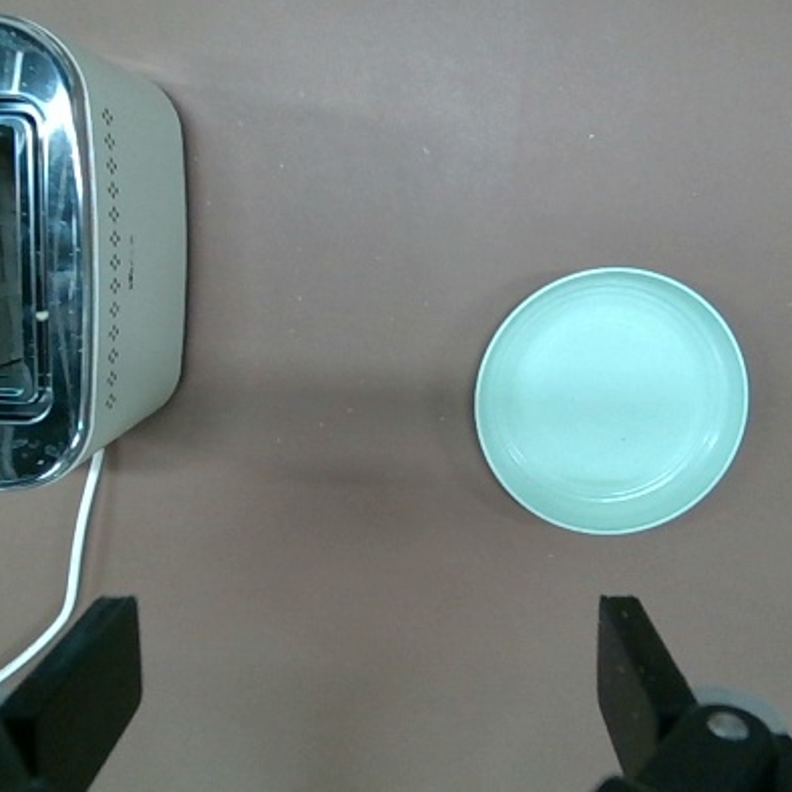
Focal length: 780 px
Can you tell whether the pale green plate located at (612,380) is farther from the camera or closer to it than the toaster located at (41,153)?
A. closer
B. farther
B. farther
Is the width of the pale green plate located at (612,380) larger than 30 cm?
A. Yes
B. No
B. No
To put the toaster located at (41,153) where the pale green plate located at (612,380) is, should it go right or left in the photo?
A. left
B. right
B. right
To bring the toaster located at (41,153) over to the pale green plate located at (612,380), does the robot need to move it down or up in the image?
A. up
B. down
B. down
